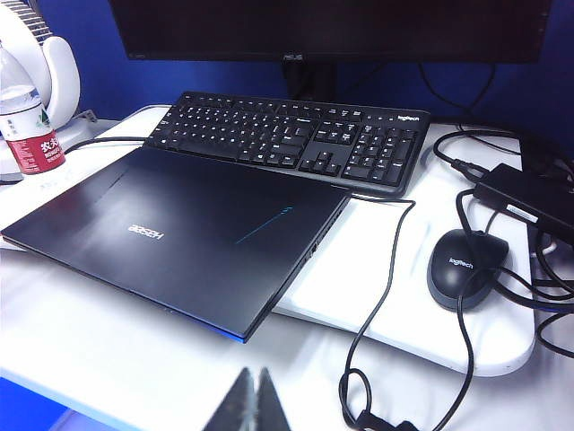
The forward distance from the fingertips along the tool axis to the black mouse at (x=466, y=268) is 22.0 cm.
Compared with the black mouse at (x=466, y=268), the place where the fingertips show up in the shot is lower.
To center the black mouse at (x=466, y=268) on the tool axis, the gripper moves 15.6 cm right and 14.4 cm down.
